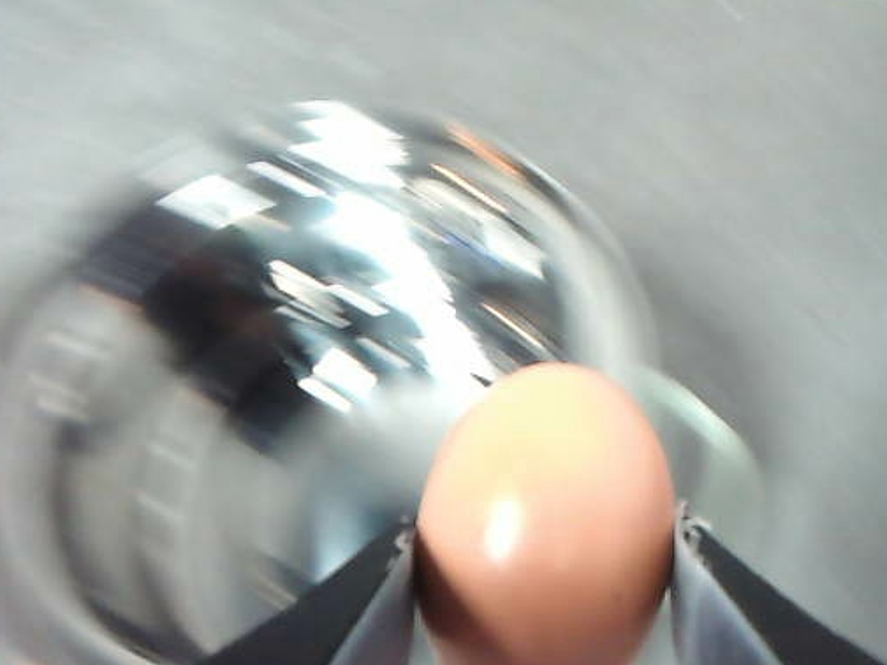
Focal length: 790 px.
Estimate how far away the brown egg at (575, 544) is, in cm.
11.8
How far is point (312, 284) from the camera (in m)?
0.325
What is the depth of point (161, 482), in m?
0.321
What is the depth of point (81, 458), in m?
0.293
